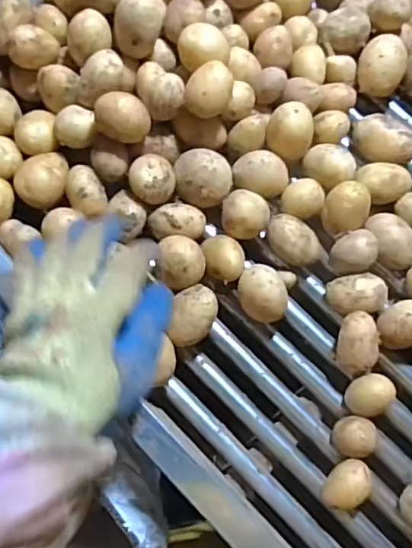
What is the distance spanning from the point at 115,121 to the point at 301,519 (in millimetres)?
368

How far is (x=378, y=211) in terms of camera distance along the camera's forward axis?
507mm

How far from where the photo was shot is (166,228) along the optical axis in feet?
1.586

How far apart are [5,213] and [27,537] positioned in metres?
0.286

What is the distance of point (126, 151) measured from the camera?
0.486 m

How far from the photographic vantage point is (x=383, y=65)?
50.3cm

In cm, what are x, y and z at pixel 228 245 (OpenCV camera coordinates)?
(1.9, -2.6, 47.6)

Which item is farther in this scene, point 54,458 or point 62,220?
point 62,220

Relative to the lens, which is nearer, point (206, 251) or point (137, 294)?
point (137, 294)

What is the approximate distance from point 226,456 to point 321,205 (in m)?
0.236

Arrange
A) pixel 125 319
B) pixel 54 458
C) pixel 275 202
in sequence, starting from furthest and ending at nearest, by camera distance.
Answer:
pixel 275 202 > pixel 125 319 > pixel 54 458

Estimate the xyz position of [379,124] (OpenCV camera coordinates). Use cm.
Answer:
(15.9, -13.8, 50.4)

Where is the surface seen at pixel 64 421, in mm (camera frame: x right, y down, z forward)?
(-80, 82, 304)

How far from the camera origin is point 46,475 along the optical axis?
0.971 feet

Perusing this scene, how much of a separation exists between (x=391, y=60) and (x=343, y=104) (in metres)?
0.056

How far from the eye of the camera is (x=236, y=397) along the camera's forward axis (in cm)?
48.5

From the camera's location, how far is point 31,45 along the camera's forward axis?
0.477 m

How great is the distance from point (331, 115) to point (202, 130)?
0.119 m

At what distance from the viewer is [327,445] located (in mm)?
476

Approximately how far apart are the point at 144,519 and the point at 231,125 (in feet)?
1.146

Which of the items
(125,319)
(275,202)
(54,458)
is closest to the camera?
(54,458)

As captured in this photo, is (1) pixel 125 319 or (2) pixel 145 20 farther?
(2) pixel 145 20

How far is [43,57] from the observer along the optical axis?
490 mm
